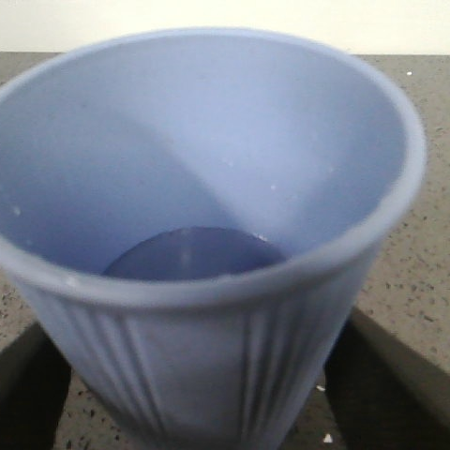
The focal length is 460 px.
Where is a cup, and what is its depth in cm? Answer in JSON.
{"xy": [130, 140], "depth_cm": 12.0}
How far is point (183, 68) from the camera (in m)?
0.116
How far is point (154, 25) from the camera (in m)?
0.362
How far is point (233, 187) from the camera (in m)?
0.133
